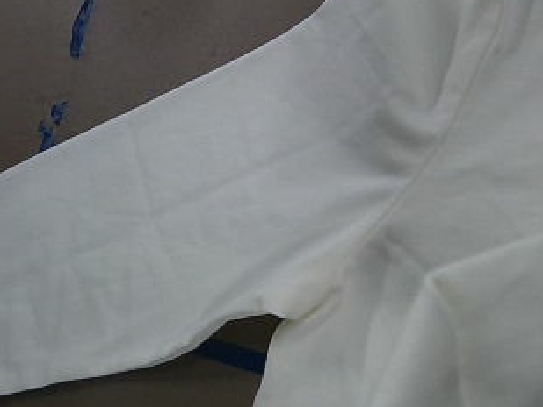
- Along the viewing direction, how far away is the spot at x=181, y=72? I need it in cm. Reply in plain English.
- Estimated at 44.6 centimetres.
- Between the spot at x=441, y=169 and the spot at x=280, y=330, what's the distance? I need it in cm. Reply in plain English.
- ~10.5 centimetres
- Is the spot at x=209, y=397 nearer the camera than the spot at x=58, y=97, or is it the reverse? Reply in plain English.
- Should be the spot at x=209, y=397.
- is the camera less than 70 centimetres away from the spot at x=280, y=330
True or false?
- true
